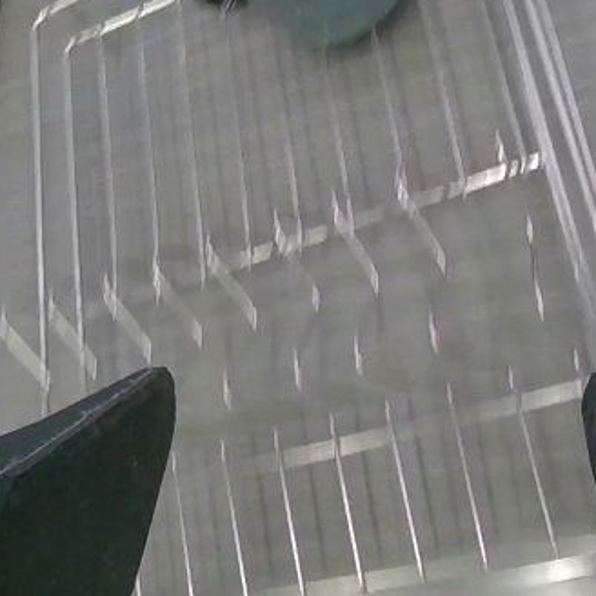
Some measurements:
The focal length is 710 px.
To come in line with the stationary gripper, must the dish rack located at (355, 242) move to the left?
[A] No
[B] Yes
A
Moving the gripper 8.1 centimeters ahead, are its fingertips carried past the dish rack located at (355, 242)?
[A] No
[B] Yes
A
